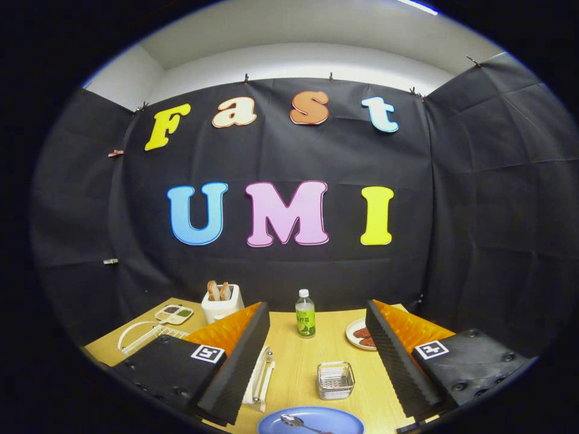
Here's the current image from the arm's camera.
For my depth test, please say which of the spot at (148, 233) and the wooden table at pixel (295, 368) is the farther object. spot at (148, 233)
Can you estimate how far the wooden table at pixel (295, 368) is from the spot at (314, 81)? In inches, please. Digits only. 54.5
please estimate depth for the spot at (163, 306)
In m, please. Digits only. 0.646
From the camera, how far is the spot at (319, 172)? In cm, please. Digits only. 79.9
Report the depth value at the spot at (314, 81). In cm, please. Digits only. 82.1
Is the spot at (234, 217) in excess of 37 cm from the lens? yes
